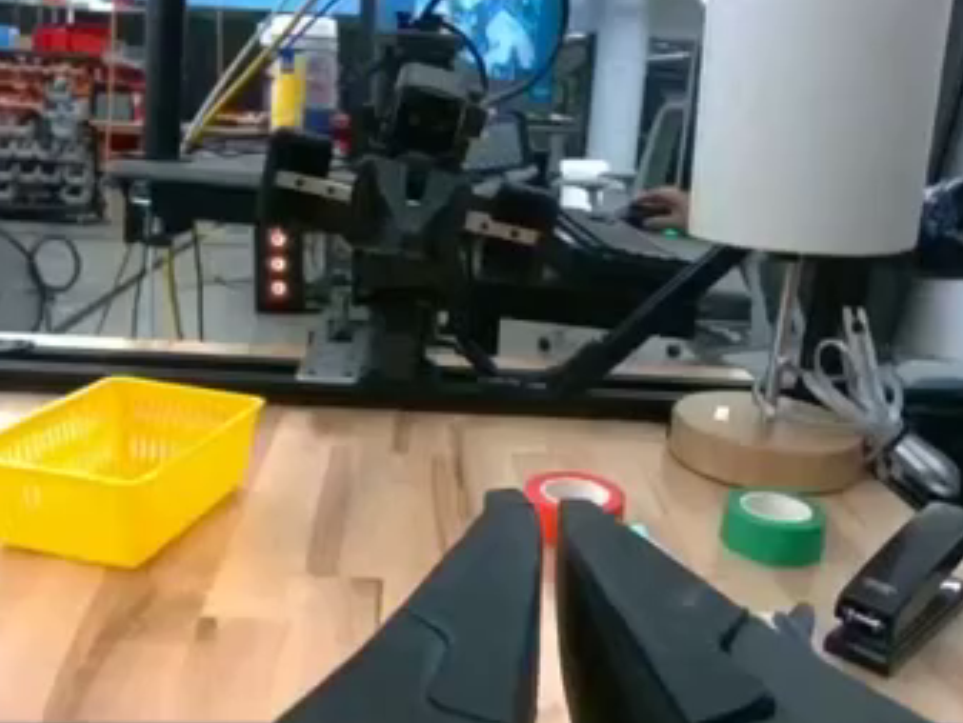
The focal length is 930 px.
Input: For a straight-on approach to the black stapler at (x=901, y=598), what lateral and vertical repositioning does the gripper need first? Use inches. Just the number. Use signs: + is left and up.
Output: -7.6, -7.4
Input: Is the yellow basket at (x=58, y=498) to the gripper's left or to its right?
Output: left
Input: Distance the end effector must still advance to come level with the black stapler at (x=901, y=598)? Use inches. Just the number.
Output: 10.6
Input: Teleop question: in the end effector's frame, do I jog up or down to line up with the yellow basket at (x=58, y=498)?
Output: down
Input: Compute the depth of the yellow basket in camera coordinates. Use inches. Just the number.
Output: 18.4
